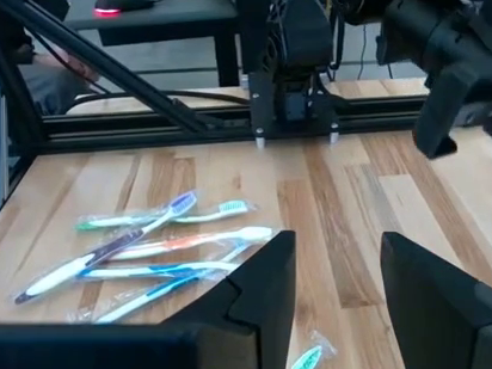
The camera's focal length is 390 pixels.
wrist image vertical delta from the gripper's centerline to the wrapped toothbrushes at <146, 251>: Down by 14.6 centimeters
gripper lateral delta to the wrapped toothbrushes at <146, 251>: Left by 16.7 centimeters
end effector to the wrapped toothbrushes at <146, 251> axial: 24.0 centimeters
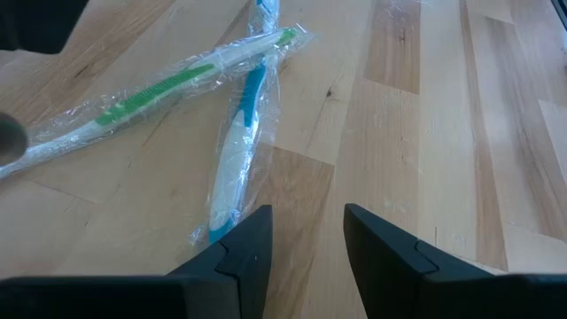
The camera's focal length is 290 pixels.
wrist image vertical delta from the gripper's centerline to the wrapped blue toothbrush at <235, 159>: Up by 1.2 centimeters
gripper lateral delta to the wrapped blue toothbrush at <235, 159>: Left by 3.3 centimeters
end effector to the wrapped blue toothbrush at <235, 159> axial: 2.6 centimeters
